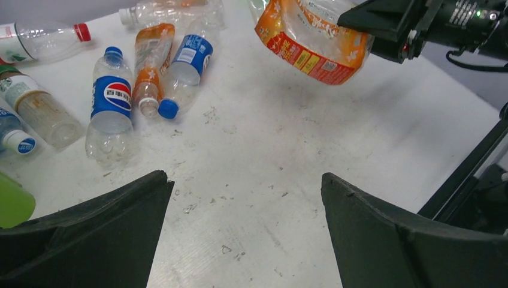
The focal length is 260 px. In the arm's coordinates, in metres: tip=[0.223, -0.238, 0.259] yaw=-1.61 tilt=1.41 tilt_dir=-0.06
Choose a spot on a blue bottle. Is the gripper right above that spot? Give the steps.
Blue bottle: pixel (16, 141)
Where the gripper would land: (229, 247)
Offset right in the image ≈ -0.308 m
Offset up in the image ≈ 0.124 m
Image right, in the arm's axes = (cos(yaw), sin(yaw)) = (cos(-1.61), sin(-1.61)) = (-0.039, -0.999)
Image up, in the arm's axes = (-sin(yaw), cos(yaw)) = (0.999, -0.039)
Move = offset right × image right + offset up × image up = -0.308 × (-0.039, -0.999) + 0.124 × (0.999, -0.039) = (0.136, 0.303) m
Target = tip + move = (0.223, -0.238) + (0.136, 0.303) = (0.359, 0.065) m
Length of the move = √(0.136² + 0.303²) = 0.332 m
Lined up (within 0.02 m)? 0.332 ≥ 0.02, so no
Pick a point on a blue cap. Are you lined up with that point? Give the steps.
Blue cap: pixel (168, 106)
Where the gripper would land: (229, 247)
Offset right in the image ≈ -0.111 m
Offset up in the image ≈ 0.205 m
Image right, in the arm's axes = (cos(yaw), sin(yaw)) = (cos(-1.61), sin(-1.61)) = (-0.039, -0.999)
Image up, in the arm's axes = (-sin(yaw), cos(yaw)) = (0.999, -0.039)
Move = offset right × image right + offset up × image up = -0.111 × (-0.039, -0.999) + 0.205 × (0.999, -0.039) = (0.209, 0.103) m
Target = tip + move = (0.223, -0.238) + (0.209, 0.103) = (0.432, -0.135) m
Length of the move = √(0.209² + 0.103²) = 0.233 m
Lined up (within 0.02 m)? 0.233 ≥ 0.02, so no
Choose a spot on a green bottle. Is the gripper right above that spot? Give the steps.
Green bottle: pixel (16, 199)
Where the gripper would land: (229, 247)
Offset right in the image ≈ -0.276 m
Offset up in the image ≈ 0.043 m
Image right, in the arm's axes = (cos(yaw), sin(yaw)) = (cos(-1.61), sin(-1.61)) = (-0.039, -0.999)
Image up, in the arm's axes = (-sin(yaw), cos(yaw)) = (0.999, -0.039)
Move = offset right × image right + offset up × image up = -0.276 × (-0.039, -0.999) + 0.043 × (0.999, -0.039) = (0.054, 0.274) m
Target = tip + move = (0.223, -0.238) + (0.054, 0.274) = (0.277, 0.036) m
Length of the move = √(0.054² + 0.274²) = 0.279 m
Lined up (within 0.02 m)? 0.279 ≥ 0.02, so no
